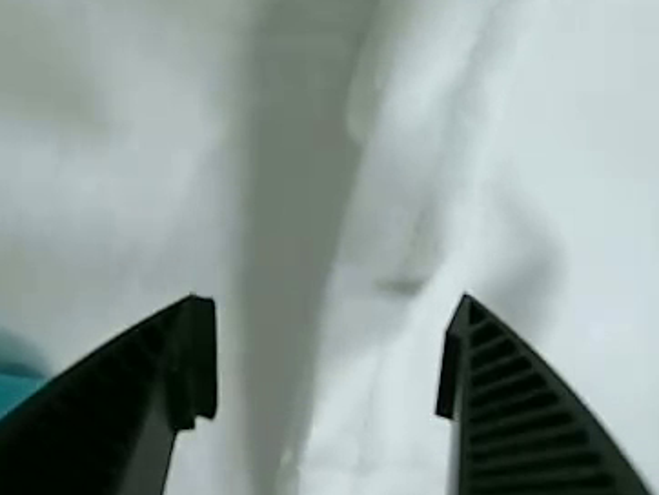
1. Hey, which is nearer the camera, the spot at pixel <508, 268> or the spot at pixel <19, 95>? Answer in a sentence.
The spot at pixel <19, 95> is closest.
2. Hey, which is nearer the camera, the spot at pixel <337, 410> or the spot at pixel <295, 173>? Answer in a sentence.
The spot at pixel <295, 173> is closest.
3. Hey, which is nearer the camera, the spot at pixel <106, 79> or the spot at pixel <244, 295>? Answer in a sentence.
The spot at pixel <106, 79> is closest.
